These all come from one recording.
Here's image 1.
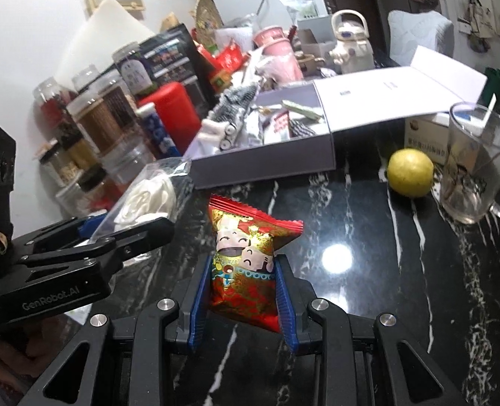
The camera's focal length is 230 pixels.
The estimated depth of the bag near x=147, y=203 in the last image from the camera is 15.0 centimetres.
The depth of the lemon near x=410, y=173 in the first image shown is 19.8 centimetres.
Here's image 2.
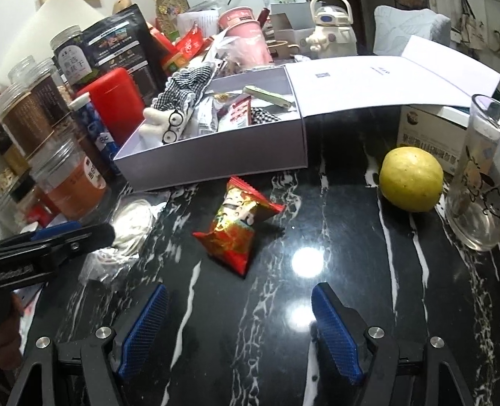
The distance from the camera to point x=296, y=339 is 12.9 centimetres.
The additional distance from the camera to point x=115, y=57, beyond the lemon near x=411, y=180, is 17.9 centimetres.
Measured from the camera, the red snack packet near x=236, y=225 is 16.7 centimetres away.
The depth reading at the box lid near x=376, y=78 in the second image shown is 22.1 centimetres.
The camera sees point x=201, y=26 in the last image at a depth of 46.1 centimetres.
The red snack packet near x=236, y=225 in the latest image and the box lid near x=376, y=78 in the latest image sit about 24.3 centimetres from each other.
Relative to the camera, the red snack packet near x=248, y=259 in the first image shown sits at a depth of 10.5 centimetres.
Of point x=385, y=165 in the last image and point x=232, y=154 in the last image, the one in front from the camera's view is point x=385, y=165 in the last image.
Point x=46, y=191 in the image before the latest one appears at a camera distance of 33.1 centimetres.
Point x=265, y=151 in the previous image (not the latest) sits 29.9 centimetres from the camera.
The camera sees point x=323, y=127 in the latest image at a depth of 29.2 centimetres.
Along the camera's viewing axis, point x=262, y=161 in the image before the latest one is 31.4 centimetres out.
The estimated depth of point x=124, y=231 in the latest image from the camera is 21.1 centimetres.
